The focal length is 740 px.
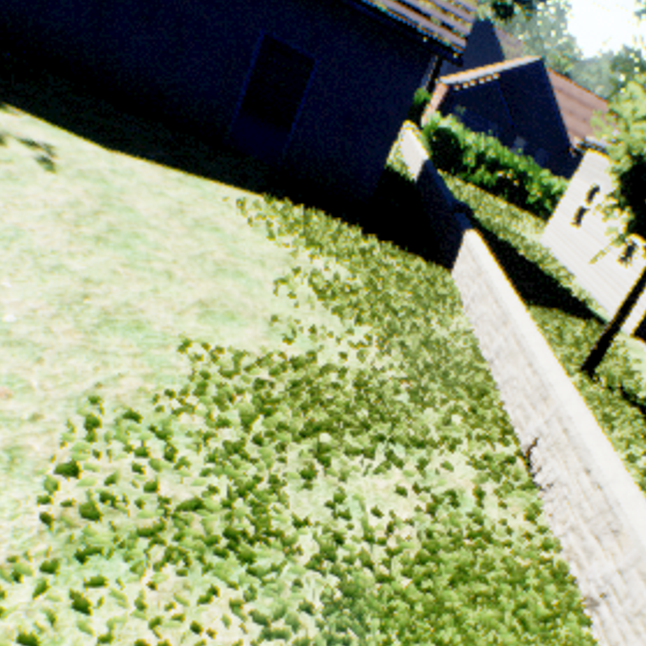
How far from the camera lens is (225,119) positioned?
53.9 feet

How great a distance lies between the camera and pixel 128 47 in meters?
16.2

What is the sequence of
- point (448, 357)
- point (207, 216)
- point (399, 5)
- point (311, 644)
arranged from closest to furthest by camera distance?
point (311, 644) → point (448, 357) → point (207, 216) → point (399, 5)

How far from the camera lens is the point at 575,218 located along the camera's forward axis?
2456 centimetres

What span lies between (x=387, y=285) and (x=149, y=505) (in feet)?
24.7

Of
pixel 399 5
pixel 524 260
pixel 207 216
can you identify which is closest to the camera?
pixel 207 216

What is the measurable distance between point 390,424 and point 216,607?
10.6 feet

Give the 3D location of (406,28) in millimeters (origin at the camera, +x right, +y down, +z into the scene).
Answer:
(1680, -5403, 15562)

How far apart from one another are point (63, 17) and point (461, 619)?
15.0m

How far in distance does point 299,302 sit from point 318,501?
4259mm

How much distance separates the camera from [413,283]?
12.2 meters

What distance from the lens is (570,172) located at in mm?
60101

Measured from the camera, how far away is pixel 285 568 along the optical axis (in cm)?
433

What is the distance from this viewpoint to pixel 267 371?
691 cm

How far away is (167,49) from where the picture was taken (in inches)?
634

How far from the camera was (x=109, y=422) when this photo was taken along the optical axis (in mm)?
5079

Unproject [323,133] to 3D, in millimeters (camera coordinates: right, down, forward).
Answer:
(80, -3694, 16389)

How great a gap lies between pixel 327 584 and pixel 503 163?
32.4 meters

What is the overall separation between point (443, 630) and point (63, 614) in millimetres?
2201

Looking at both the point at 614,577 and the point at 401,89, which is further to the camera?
the point at 401,89

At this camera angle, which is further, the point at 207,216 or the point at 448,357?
the point at 207,216

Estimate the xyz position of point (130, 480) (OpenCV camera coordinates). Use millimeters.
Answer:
(-1176, 997, 4563)

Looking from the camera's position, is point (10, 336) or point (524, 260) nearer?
point (10, 336)
